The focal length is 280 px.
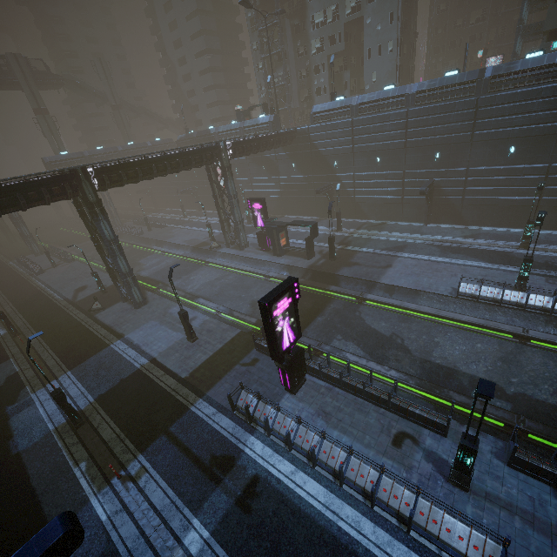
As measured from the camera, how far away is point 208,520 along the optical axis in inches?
405

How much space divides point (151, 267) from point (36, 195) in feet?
62.5

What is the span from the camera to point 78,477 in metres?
12.5

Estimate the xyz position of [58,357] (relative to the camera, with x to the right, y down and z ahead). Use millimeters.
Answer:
(-16262, 5829, 20609)

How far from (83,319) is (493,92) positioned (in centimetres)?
4142

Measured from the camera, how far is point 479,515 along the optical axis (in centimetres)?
923

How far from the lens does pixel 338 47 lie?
41875 millimetres

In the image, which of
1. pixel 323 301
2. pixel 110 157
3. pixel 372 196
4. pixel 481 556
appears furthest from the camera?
pixel 110 157

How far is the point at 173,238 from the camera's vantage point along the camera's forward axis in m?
42.8

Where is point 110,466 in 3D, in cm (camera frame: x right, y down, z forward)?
(-708, 788, 1170)

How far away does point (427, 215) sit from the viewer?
31109 millimetres

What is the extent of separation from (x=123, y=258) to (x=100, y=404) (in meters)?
11.8

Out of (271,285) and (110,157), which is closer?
(271,285)

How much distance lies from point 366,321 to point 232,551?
14.9 metres

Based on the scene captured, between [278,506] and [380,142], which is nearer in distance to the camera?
[278,506]

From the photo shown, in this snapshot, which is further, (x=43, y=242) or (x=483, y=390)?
(x=43, y=242)

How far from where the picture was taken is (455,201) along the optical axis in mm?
29484

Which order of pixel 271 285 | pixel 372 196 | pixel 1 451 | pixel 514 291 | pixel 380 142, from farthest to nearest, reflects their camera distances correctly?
pixel 372 196, pixel 380 142, pixel 271 285, pixel 514 291, pixel 1 451

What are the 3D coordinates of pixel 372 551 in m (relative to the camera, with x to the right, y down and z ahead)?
(3.01, 8.69, 8.88)

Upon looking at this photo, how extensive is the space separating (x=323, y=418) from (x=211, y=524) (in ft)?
19.5

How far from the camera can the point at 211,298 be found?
27.1m

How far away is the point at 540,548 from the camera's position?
8.36 metres

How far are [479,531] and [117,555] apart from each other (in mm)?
12001
